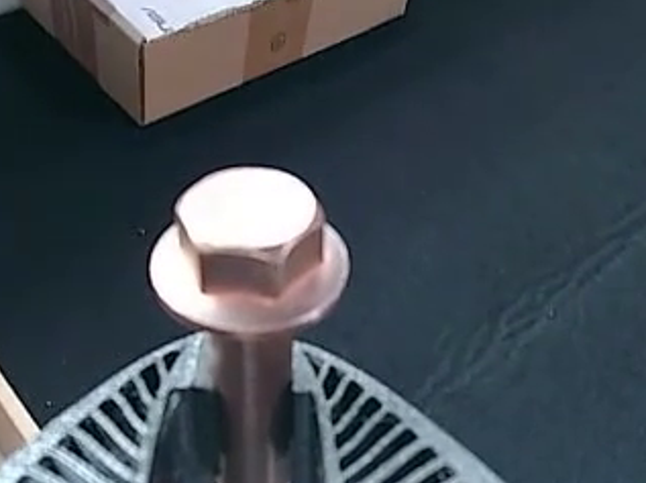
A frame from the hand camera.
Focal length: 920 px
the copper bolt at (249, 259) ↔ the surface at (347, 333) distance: 0.361 meters.
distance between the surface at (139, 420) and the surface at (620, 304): 0.423 meters.
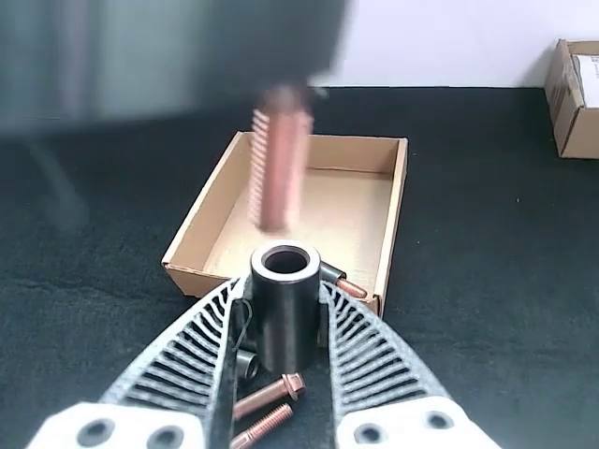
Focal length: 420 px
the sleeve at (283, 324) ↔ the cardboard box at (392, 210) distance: 0.200 meters.
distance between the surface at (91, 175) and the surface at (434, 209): 0.360 meters.
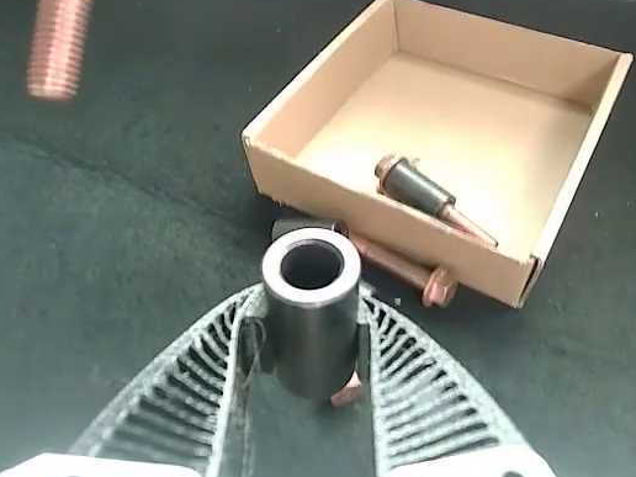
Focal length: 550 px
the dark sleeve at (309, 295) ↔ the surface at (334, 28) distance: 0.352 meters.
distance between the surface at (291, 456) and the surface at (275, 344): 0.122 meters.
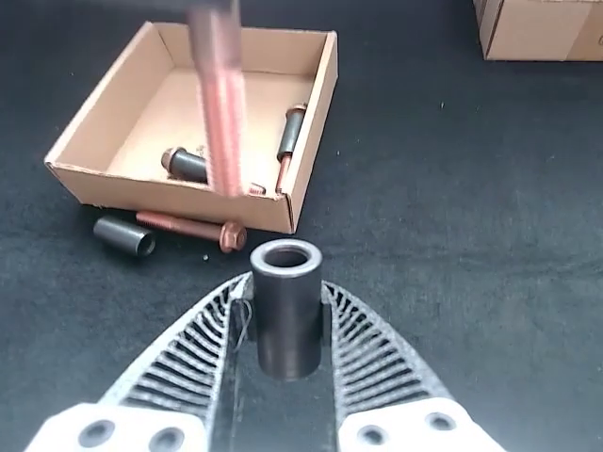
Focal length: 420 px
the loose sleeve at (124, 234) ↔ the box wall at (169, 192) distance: 0.039 meters.
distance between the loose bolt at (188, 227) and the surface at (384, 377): 0.200 meters.
